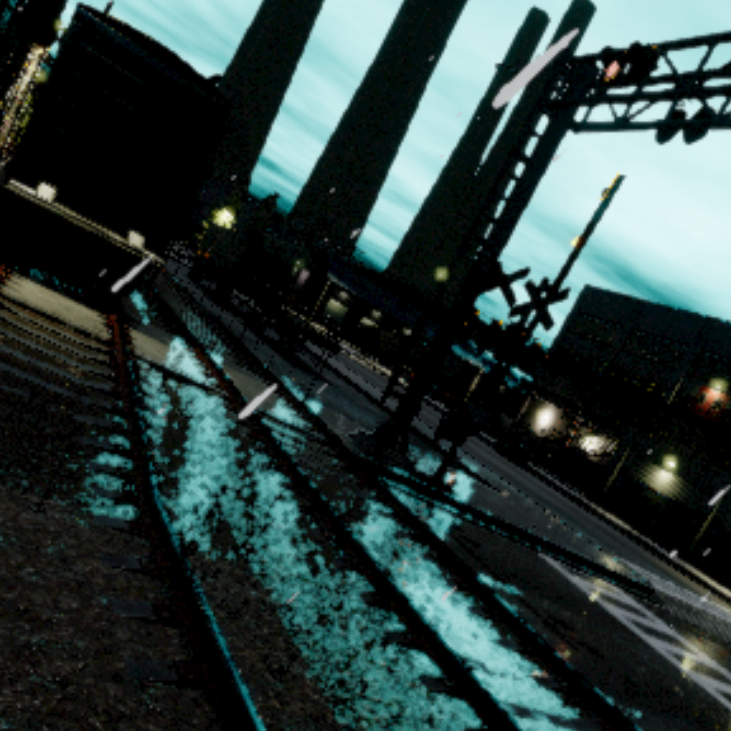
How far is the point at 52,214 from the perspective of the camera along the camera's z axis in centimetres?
1738

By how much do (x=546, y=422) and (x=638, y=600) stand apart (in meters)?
49.0

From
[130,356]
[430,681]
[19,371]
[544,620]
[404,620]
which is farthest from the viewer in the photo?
[130,356]

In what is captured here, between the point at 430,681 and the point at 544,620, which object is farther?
the point at 544,620

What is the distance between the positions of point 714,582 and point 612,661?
27542 millimetres

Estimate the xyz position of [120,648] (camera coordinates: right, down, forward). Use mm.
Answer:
(-1483, 1758, 4999)

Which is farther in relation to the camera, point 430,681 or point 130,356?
point 130,356

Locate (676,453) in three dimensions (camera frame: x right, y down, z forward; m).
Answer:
(17.07, 4.77, 42.51)

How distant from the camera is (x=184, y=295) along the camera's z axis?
34150 mm

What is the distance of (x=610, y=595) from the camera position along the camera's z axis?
17.5 meters

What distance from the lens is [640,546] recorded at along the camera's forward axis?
1434 inches

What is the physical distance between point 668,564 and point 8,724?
3518 cm

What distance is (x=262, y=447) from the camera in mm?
12537

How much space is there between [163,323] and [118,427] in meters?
12.4

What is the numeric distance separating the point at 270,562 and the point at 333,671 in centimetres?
210

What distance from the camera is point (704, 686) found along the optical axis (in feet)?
42.1

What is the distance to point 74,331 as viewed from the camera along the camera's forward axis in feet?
48.0

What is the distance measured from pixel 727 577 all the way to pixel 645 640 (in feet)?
82.5

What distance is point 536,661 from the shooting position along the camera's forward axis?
8.81 meters

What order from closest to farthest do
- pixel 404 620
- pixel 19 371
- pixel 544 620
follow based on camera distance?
1. pixel 404 620
2. pixel 19 371
3. pixel 544 620

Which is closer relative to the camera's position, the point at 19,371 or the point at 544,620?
the point at 19,371

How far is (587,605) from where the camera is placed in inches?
585

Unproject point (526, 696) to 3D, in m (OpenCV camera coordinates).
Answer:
(1.59, 3.28, 7.45)
